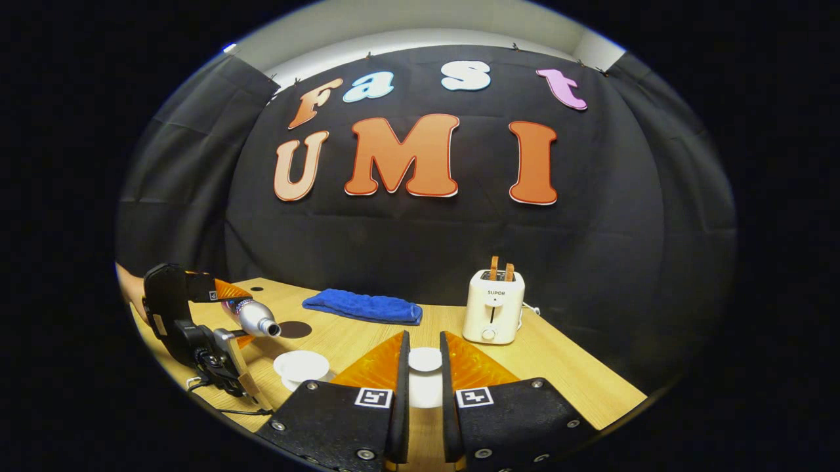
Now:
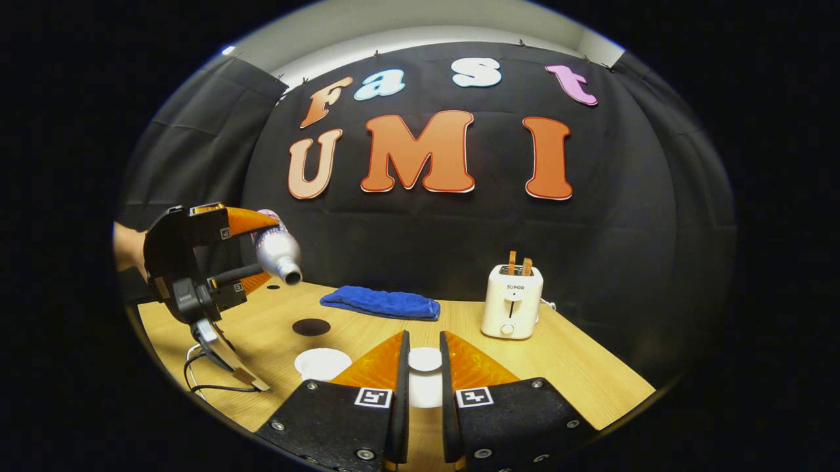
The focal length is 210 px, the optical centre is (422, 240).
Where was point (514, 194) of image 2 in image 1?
[498, 199]
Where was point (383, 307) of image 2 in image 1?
[365, 311]
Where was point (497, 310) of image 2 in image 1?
[478, 315]
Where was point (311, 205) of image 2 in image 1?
[295, 207]
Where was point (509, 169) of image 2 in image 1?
[493, 173]
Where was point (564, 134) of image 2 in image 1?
[550, 139]
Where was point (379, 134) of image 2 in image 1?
[365, 137]
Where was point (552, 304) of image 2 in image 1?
[536, 309]
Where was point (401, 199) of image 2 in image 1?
[384, 203]
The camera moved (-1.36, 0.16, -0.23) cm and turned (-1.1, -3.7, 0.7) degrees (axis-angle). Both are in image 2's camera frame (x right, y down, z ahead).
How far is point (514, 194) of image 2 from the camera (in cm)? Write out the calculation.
Match in image 1: (498, 199)
Lens distortion: too large to triangulate
Depth ≈ 54.0 cm
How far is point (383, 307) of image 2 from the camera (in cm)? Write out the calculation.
Match in image 1: (365, 311)
Lens distortion: too large to triangulate
Depth ≈ 55.7 cm
